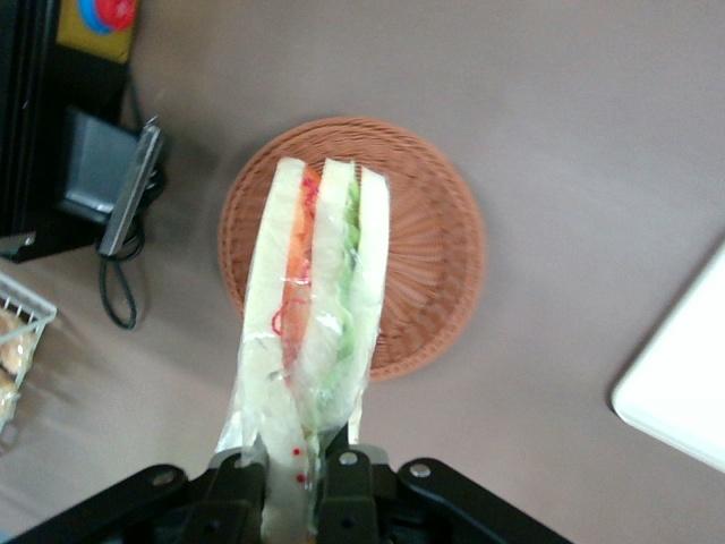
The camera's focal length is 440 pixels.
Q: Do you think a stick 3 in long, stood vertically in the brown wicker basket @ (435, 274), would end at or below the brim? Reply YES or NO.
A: NO
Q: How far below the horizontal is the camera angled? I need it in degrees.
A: 73 deg
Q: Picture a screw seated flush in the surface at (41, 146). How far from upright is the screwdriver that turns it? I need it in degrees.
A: 82 deg
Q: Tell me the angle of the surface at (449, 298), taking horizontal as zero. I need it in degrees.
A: 57 deg
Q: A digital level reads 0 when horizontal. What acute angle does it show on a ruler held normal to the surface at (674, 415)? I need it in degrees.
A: 90 deg
